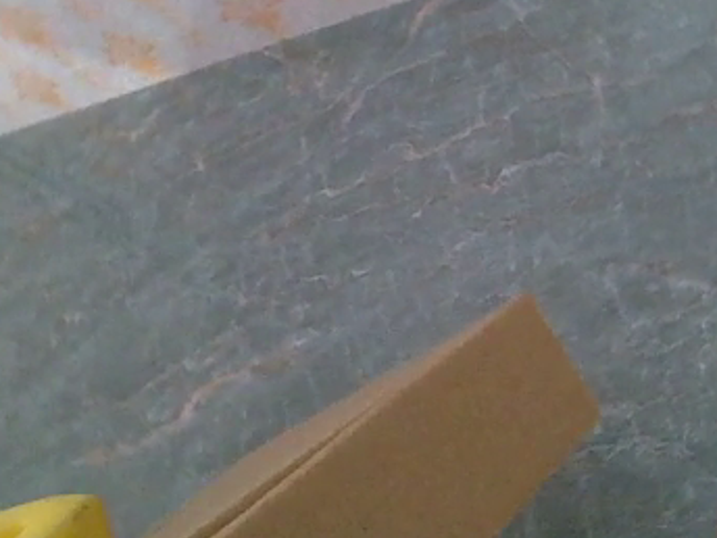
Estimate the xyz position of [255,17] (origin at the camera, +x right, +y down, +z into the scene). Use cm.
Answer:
(-7.4, -18.1, 58.2)

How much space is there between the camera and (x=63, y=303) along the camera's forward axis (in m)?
0.612

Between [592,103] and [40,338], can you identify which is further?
[40,338]

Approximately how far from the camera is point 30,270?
2.205ft

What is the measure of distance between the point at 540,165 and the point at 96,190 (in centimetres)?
40.8

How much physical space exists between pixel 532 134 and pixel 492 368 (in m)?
0.216

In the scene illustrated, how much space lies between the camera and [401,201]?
1.436 feet

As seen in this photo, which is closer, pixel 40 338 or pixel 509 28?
pixel 509 28

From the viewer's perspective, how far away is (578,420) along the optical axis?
22.8 cm

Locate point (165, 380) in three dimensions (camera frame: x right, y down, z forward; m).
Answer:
(-0.113, 0.065, 0.493)

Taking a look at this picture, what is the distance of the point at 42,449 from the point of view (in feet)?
1.772

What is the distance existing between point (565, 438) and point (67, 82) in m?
0.634

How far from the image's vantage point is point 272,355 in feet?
1.461

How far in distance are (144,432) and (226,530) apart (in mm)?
338

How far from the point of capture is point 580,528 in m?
0.298

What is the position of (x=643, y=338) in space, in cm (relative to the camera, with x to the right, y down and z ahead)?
(11.2, 2.7, 31.6)

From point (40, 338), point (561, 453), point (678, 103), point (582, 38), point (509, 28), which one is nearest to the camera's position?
point (561, 453)

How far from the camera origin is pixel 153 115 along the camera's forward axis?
2.190 ft

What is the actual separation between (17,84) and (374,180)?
45.5 centimetres

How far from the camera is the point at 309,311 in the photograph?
0.443m

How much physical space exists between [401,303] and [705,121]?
165 mm

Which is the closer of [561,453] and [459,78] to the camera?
[561,453]

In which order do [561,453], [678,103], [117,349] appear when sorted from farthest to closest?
[117,349]
[678,103]
[561,453]
